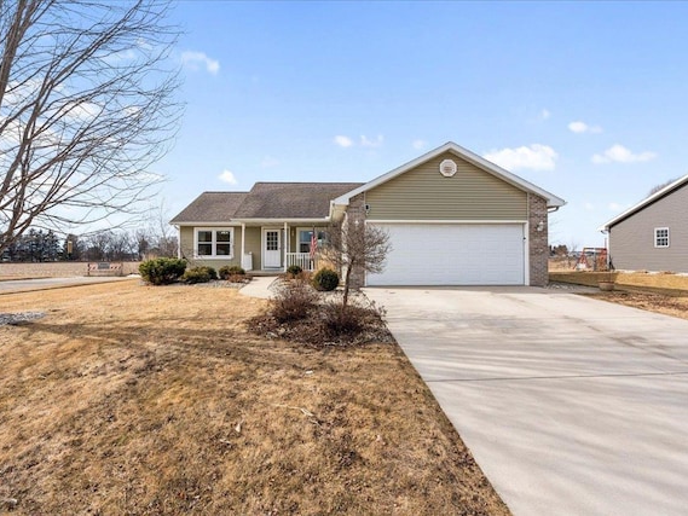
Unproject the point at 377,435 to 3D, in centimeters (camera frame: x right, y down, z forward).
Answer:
(29, 151, 312)

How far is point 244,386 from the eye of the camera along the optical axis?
407 centimetres

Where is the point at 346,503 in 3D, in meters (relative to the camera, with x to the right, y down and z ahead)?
(0.01, 1.61, 2.41)

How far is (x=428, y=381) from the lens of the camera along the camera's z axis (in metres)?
4.27

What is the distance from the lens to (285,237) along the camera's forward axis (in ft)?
60.4

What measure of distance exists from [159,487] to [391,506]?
166cm

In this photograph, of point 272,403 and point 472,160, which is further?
point 472,160

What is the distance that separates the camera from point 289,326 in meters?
6.35

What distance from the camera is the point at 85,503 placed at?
2.56 m

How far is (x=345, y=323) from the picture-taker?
19.8 feet

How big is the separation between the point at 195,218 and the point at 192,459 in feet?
60.7

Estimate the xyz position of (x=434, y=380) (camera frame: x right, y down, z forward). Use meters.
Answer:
(1.06, 1.43, 4.31)

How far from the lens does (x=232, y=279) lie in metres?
14.2

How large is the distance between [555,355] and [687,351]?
205cm

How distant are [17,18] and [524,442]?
9.51 metres

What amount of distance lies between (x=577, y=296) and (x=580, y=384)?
7.72 metres

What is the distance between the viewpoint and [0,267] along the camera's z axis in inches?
1255

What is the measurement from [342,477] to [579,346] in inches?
188

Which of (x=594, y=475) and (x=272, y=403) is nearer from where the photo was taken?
(x=594, y=475)

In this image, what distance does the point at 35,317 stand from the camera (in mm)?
7532

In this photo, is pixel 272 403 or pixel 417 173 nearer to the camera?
pixel 272 403

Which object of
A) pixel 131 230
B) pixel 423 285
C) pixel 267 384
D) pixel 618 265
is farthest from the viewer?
pixel 618 265

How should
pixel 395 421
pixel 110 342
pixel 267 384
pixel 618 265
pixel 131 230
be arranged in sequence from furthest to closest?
pixel 618 265 > pixel 131 230 > pixel 110 342 > pixel 267 384 > pixel 395 421
